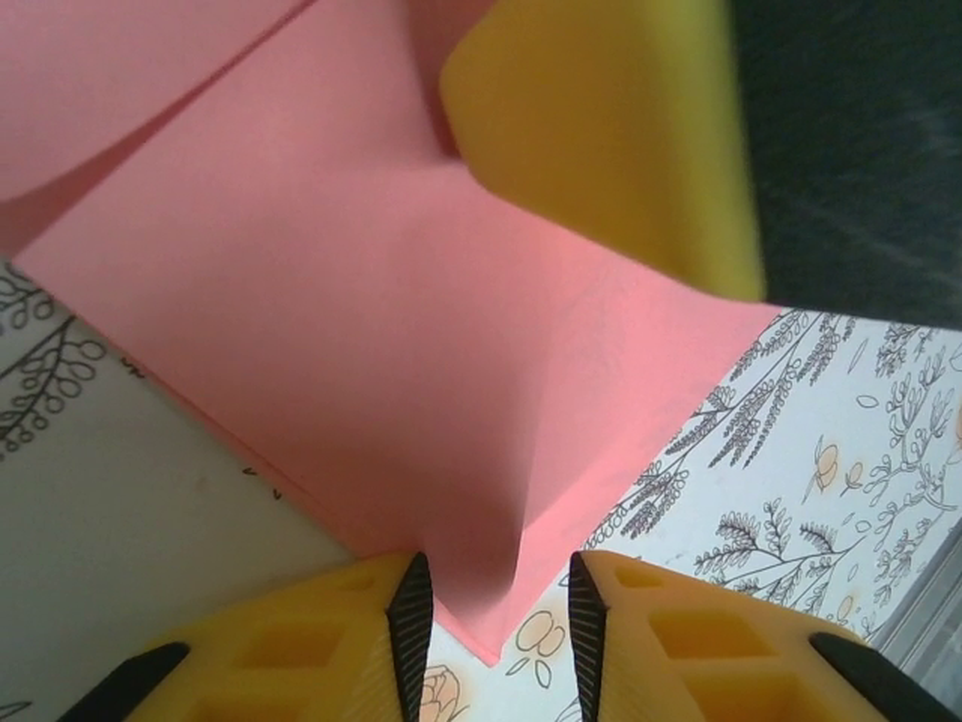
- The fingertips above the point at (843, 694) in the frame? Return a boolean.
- true
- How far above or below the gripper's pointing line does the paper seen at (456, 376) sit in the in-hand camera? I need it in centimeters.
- up 3 centimetres
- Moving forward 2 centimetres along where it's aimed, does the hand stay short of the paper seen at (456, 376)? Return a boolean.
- false
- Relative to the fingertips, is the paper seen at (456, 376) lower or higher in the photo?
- higher
